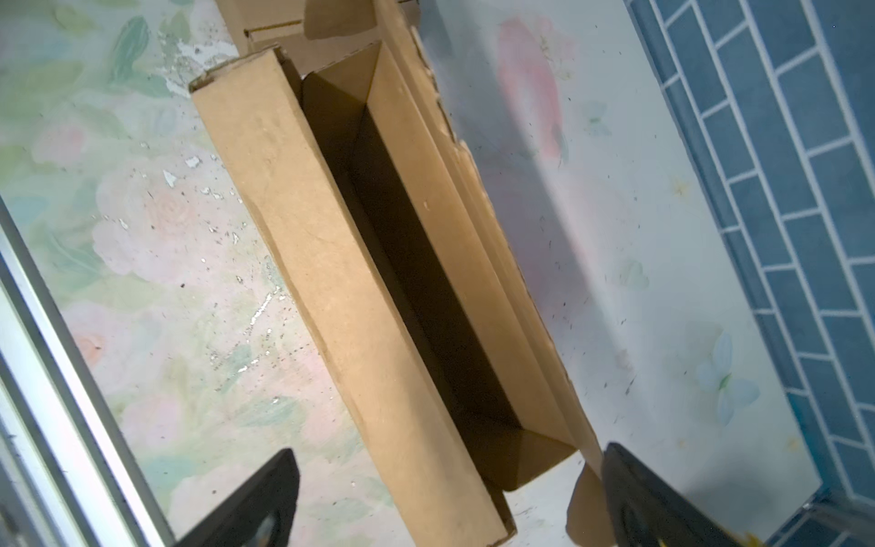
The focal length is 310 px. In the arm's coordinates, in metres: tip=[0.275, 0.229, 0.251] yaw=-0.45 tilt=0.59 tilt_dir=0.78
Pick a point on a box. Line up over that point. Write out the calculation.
Box: at (305, 162)
Going straight down, the gripper lands at: (411, 399)
Gap right in the picture: about -0.056 m
Gap up in the picture: about 0.116 m
Picture right, in the arm's axes = (cos(yaw), sin(yaw)) = (cos(-0.45), sin(-0.45)) = (0.900, -0.435)
Picture up, in the arm's axes = (-sin(yaw), cos(yaw)) = (0.435, 0.900)
Move = gap right * picture right + gap up * picture up = -0.056 * (0.900, -0.435) + 0.116 * (0.435, 0.900) = (0.000, 0.129) m
Target = tip + move = (0.275, 0.229) + (0.000, 0.129) = (0.275, 0.358) m
Length of the move = sqrt(0.000^2 + 0.129^2) = 0.129 m
Lined up before the move (within 0.02 m)? 0.129 >= 0.02, so no
